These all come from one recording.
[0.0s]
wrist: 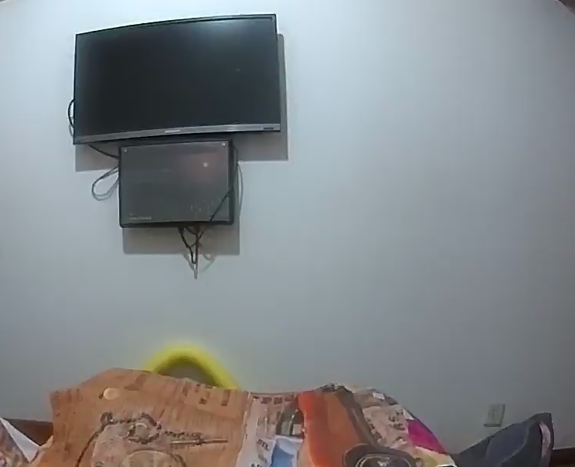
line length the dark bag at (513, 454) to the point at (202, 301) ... 122 cm
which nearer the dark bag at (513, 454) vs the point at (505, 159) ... the dark bag at (513, 454)
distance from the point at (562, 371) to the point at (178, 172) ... 167 cm
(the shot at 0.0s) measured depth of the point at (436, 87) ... 165 cm
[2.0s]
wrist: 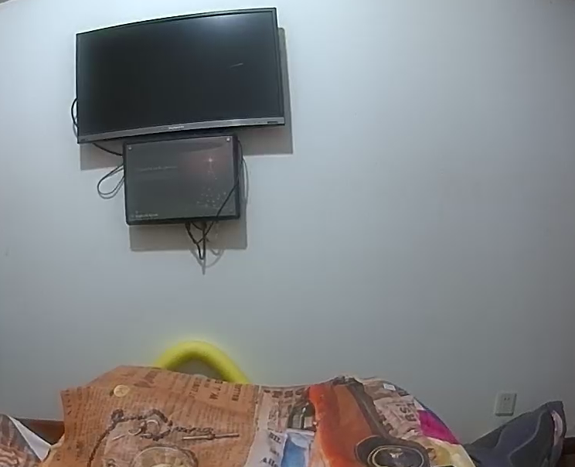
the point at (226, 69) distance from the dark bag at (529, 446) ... 162 cm
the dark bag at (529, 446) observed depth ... 136 cm
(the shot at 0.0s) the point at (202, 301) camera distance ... 164 cm
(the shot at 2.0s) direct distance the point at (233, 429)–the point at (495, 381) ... 126 cm
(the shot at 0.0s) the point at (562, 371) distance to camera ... 169 cm
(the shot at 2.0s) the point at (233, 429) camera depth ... 82 cm
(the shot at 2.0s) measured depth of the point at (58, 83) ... 162 cm
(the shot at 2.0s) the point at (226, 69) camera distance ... 156 cm
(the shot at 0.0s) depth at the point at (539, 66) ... 166 cm
